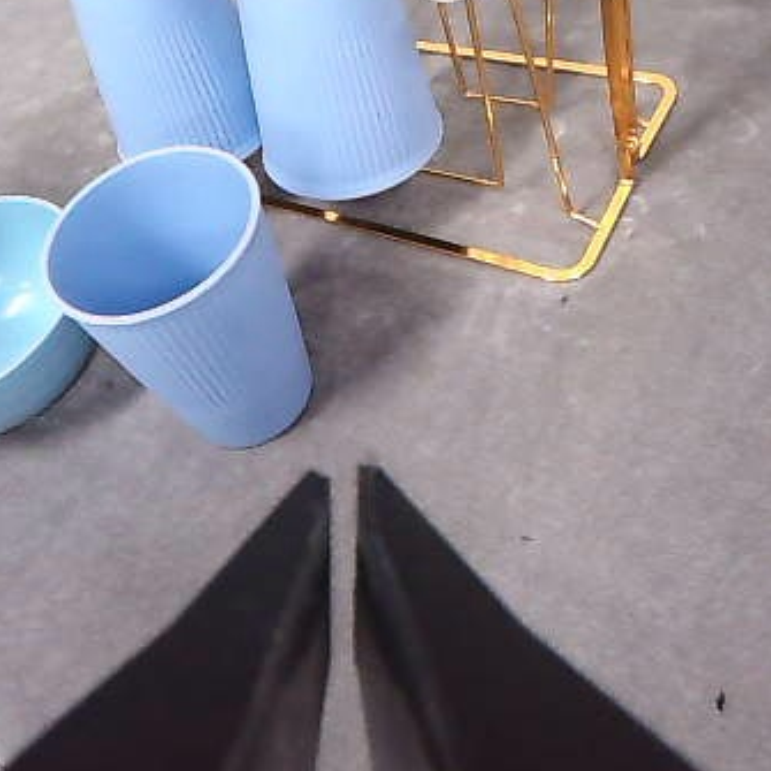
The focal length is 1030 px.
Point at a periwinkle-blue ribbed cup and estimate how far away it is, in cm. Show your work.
Location: (164, 261)
Opposite edges: (129, 159), (220, 444)
Size in the image = √((220 - 129)² + (444 - 159)²) = 299 px
Real size ≈ 12.0 cm
Distance from the camera = focal length · real size / size in the image = 1030 · 12.0 / 299 = 41.3 cm
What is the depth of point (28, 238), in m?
0.49
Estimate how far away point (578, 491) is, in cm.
37.3
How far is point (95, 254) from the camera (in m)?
0.39
